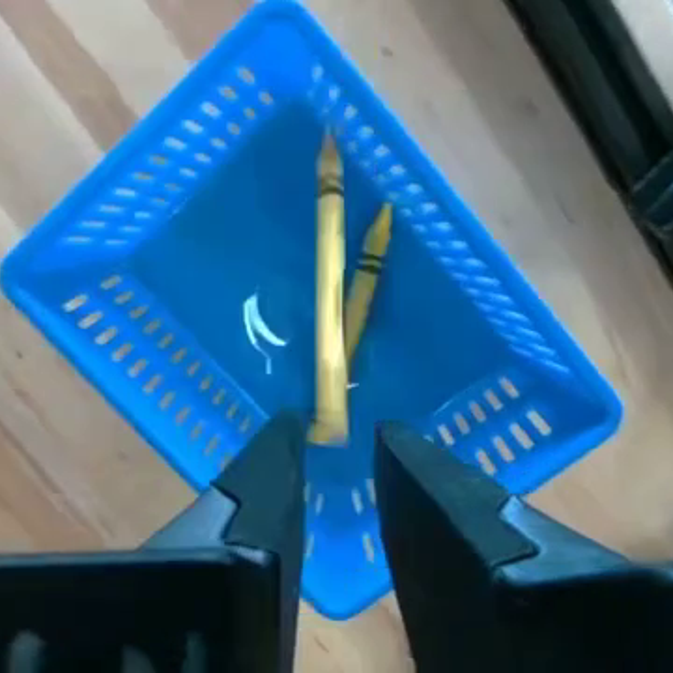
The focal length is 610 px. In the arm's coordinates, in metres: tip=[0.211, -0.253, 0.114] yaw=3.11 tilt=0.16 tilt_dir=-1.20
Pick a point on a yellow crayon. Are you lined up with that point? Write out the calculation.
Yellow crayon: at (328, 281)
Where the gripper would land: (345, 332)
Error right in the picture ~ -0.006 m
Error up in the picture ~ 0.017 m
Picture right, in the arm's axes = (cos(yaw), sin(yaw)) = (cos(3.11), sin(3.11)) = (-1.000, 0.032)
Picture up, in the arm's axes = (-sin(yaw), cos(yaw)) = (-0.032, -1.000)
Move = error right * picture right + error up * picture up = -0.006 * (-1.000, 0.032) + 0.017 * (-0.032, -1.000) = (0.005, -0.017) m
Target = tip + move = (0.211, -0.253) + (0.005, -0.017) = (0.216, -0.270) m
Length of the move = sqrt(0.005**2 + (-0.017)**2) = 0.018 m
Lined up (within 0.02 m)? 0.018 < 0.02, so yes
